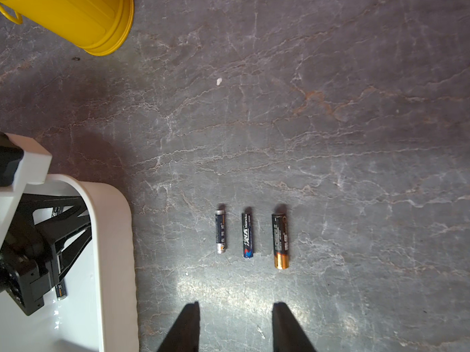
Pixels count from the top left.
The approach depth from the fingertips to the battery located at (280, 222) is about 117 millimetres.
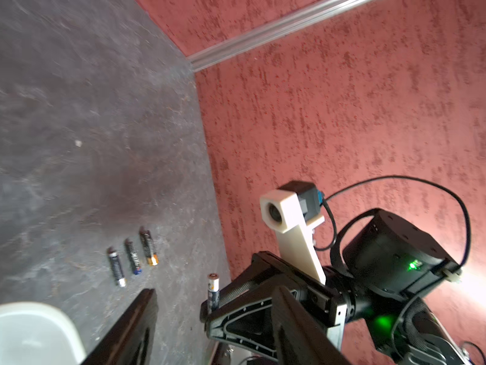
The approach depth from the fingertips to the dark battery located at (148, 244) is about 174 millimetres.
